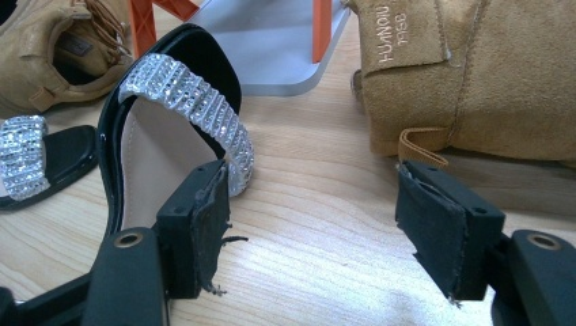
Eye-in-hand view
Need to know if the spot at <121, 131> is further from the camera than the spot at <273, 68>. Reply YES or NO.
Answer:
NO
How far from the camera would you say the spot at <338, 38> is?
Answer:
30.2 cm
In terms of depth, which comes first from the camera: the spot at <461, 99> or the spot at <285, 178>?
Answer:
the spot at <461, 99>
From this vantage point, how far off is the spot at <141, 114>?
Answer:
16.5 cm
